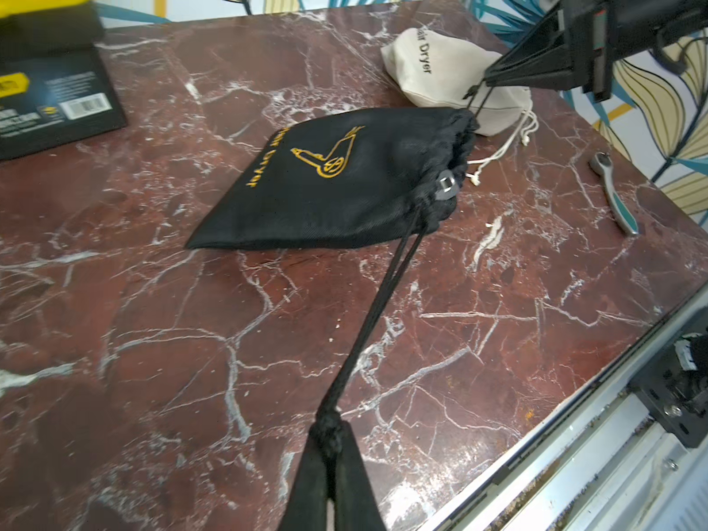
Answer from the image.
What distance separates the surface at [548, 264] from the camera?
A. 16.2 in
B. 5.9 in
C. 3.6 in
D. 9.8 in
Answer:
A.
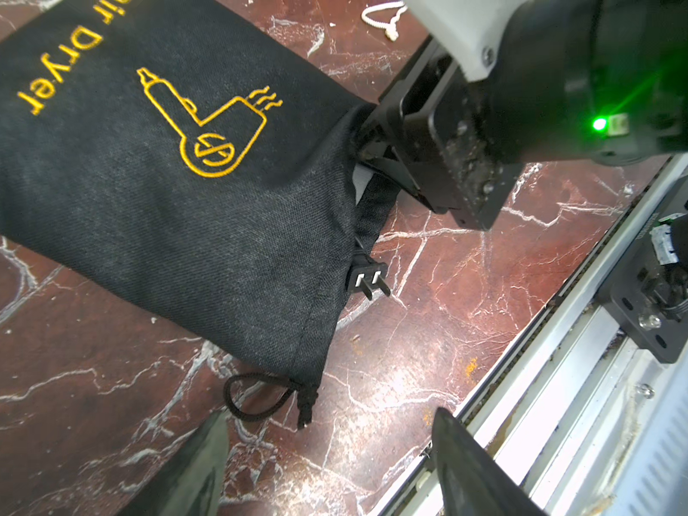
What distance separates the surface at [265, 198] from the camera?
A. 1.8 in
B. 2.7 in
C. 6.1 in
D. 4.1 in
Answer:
C.
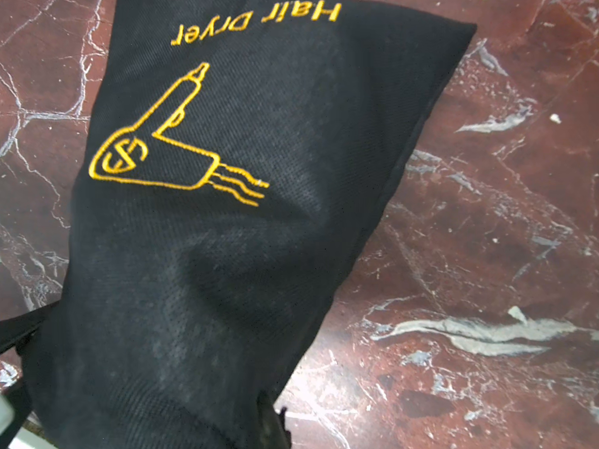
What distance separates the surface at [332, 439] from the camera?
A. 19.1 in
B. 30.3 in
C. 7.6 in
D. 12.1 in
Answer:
C.
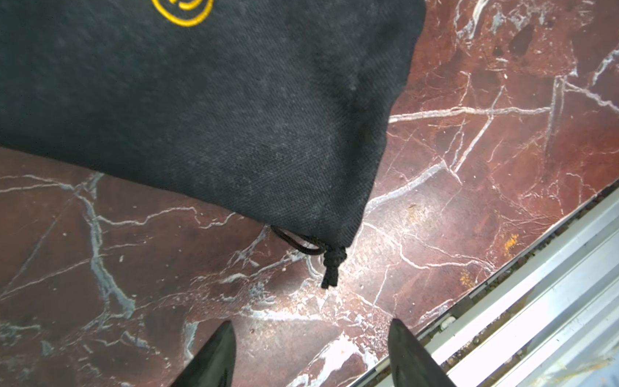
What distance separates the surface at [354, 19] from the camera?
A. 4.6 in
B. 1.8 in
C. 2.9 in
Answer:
A.
